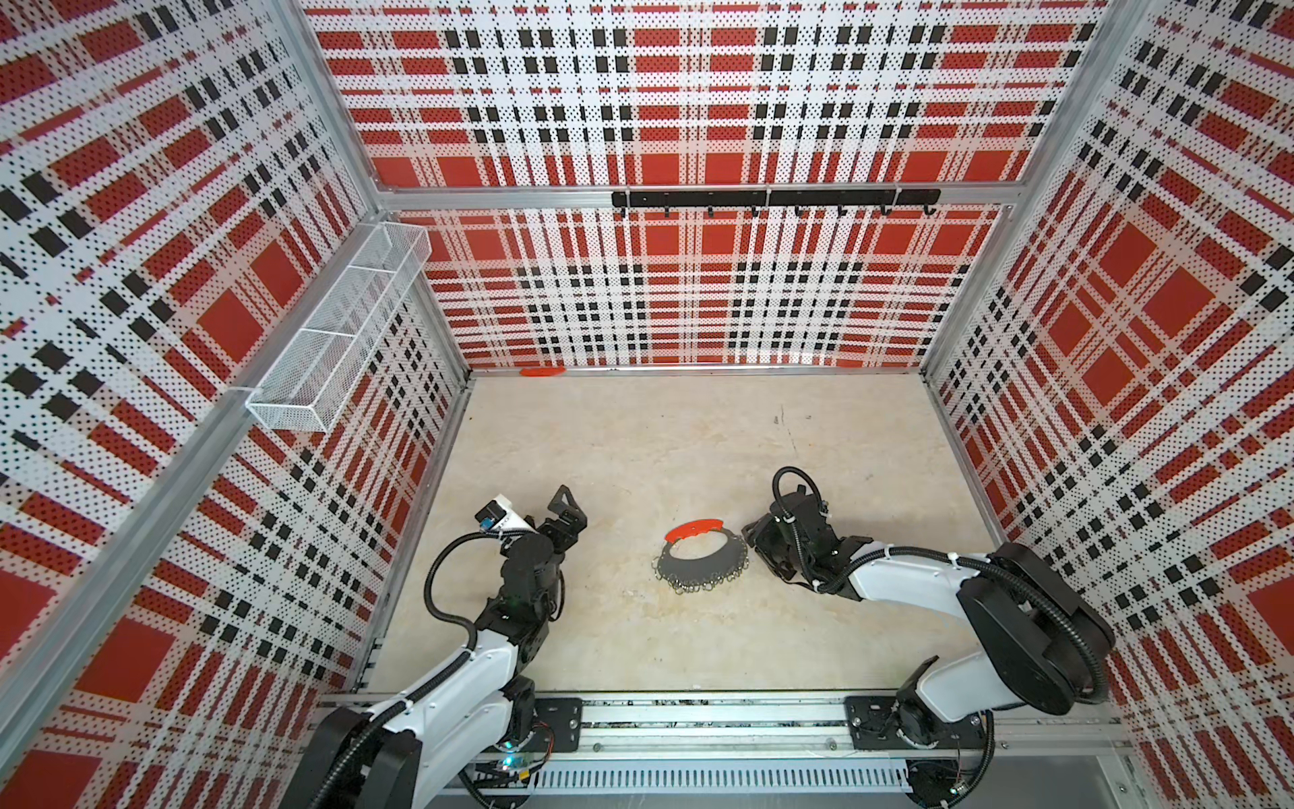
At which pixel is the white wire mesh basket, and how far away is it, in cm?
(335, 344), 75.9 cm
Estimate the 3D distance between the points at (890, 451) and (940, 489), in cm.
12.3
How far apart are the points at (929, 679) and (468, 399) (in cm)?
108.3
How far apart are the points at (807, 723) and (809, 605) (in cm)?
18.1
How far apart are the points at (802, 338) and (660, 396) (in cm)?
39.1
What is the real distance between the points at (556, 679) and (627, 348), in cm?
76.8
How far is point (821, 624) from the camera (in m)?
0.854
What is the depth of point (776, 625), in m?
0.846
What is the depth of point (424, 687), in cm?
49.8
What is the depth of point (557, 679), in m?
0.802
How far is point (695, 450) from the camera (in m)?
1.100
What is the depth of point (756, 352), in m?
1.291
